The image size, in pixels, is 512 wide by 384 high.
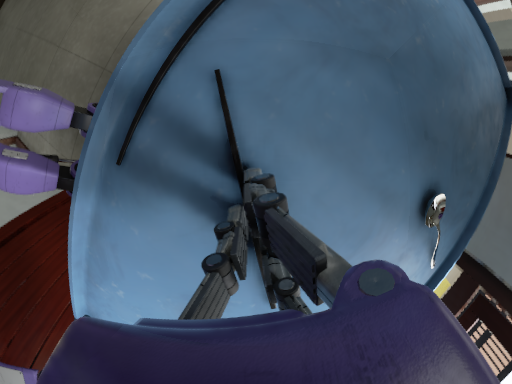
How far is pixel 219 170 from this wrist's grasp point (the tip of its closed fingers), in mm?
48

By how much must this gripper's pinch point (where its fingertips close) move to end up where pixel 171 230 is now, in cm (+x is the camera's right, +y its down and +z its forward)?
(-7.3, 1.1, 2.0)

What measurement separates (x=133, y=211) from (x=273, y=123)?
0.476 feet

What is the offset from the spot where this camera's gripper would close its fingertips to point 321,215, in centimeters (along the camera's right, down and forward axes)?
(6.4, -0.3, 2.7)

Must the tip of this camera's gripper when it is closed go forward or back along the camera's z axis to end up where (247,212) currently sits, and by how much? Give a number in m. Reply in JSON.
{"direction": "back", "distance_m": 0.056}

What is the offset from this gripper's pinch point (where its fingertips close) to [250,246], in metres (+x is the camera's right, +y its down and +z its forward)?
(-0.001, 0.026, 0.031)

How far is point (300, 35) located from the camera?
12.0 centimetres

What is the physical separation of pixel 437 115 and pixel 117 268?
1.362ft

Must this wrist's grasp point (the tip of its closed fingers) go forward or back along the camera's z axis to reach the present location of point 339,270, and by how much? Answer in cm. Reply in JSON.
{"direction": "back", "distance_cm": 10.1}

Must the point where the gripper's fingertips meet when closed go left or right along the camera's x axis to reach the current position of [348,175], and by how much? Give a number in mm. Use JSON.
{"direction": "right", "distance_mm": 87}

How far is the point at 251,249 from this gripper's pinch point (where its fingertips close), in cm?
4.4

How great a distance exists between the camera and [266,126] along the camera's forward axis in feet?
0.471

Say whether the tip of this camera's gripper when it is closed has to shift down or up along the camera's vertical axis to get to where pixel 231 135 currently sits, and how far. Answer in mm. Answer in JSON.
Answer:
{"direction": "up", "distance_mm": 65}

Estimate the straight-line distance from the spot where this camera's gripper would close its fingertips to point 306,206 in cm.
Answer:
5.5

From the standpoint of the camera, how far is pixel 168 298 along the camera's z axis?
19.4 cm

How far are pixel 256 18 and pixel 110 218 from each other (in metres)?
0.223

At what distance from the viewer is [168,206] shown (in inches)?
6.20

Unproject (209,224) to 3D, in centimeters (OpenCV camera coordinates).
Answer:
(-4.0, 2.8, 16.6)

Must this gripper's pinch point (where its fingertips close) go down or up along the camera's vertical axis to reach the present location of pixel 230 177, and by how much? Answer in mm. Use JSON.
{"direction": "up", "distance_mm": 36}

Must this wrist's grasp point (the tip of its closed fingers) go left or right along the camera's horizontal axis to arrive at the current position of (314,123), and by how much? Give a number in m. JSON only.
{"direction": "right", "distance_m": 0.051}
